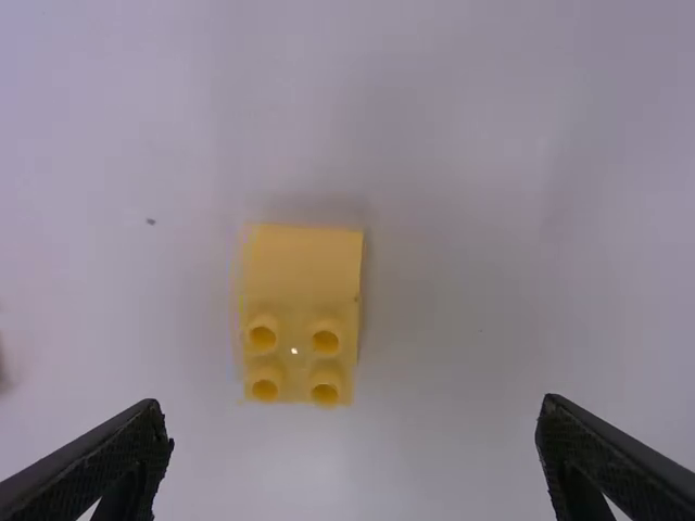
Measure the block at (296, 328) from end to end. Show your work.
Actual size ≈ 4.8 cm
Opposite edges: (293, 401), (301, 225)
Apparent size = √((301 − 293)² + (401 − 225)²) = 176 px
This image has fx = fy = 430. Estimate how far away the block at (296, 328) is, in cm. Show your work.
Depth = focal length × actual size ÷ apparent size = 430 × 4.8 ÷ 176 = 11.7 cm
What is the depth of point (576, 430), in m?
0.078
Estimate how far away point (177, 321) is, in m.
0.136
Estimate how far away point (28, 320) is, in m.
0.140
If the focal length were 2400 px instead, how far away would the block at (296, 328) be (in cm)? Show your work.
Depth = focal length × actual size ÷ apparent size = 2400 × 4.8 ÷ 176 = 65.5 cm
